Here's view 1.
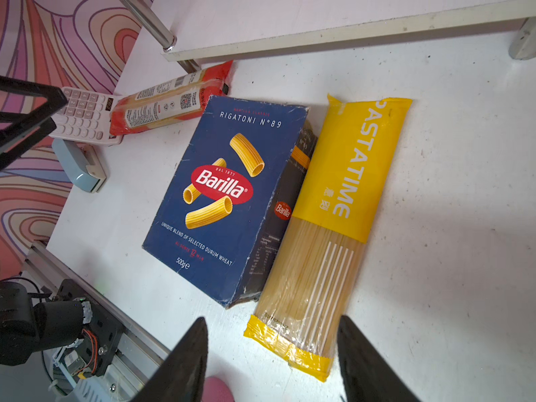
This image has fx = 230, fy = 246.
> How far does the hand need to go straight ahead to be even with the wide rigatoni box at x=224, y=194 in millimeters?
Looks like 155 millimetres.
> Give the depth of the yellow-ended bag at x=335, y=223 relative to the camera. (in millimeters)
Depth: 226 millimetres.
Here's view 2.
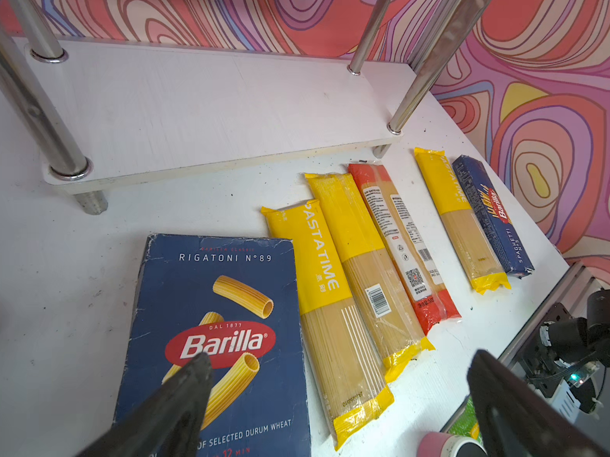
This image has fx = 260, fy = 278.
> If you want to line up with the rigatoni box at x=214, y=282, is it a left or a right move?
Easy: left.
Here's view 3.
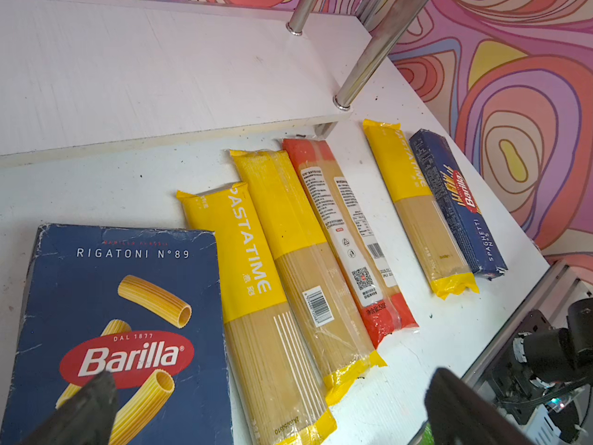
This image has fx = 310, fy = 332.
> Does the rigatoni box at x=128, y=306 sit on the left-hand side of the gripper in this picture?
yes
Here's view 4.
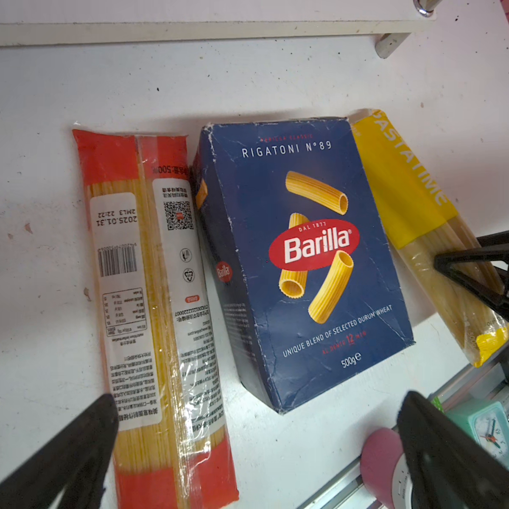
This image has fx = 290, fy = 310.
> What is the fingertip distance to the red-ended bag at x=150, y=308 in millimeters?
approx 145 millimetres
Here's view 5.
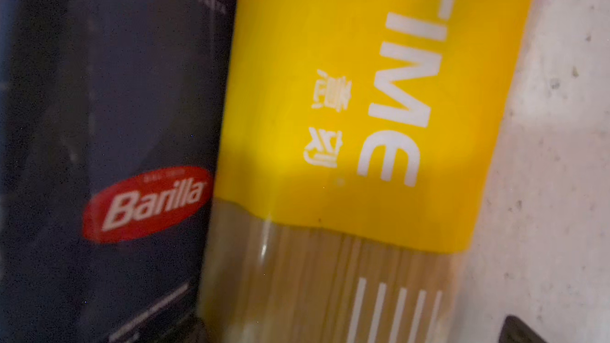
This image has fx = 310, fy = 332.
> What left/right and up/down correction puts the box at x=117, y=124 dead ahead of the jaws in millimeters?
You'd go 47 millimetres left and 65 millimetres up.
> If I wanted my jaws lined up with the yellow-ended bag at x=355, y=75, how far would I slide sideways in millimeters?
3 millimetres right, more or less.
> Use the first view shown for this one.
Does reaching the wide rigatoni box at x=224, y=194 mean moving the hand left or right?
My answer: left.
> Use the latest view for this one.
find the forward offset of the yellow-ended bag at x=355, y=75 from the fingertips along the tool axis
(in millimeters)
It's 18 millimetres.
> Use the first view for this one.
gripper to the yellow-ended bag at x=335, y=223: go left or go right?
Right.
